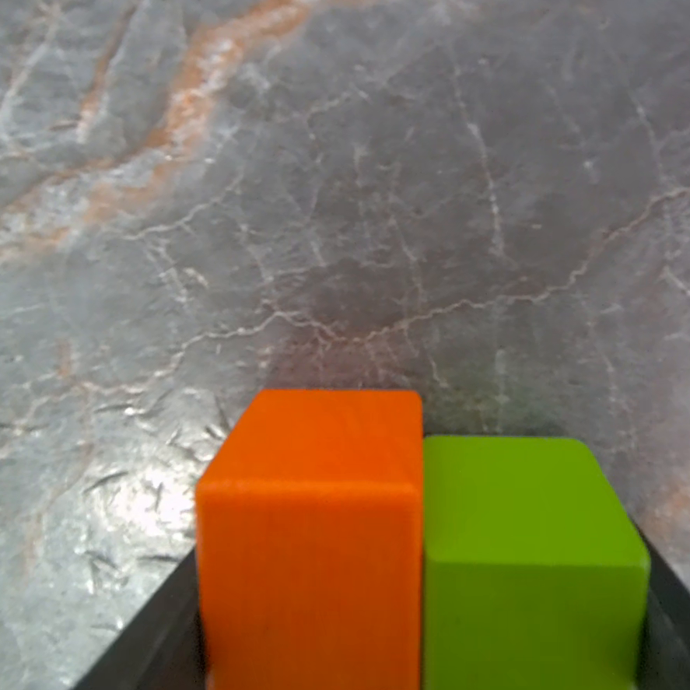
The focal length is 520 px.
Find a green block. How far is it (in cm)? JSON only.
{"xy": [537, 555], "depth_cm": 7.0}
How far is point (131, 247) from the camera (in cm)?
9.2
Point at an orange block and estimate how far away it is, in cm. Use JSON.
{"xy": [309, 487], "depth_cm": 6.9}
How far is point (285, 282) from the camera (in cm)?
9.4
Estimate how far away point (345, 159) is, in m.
0.09
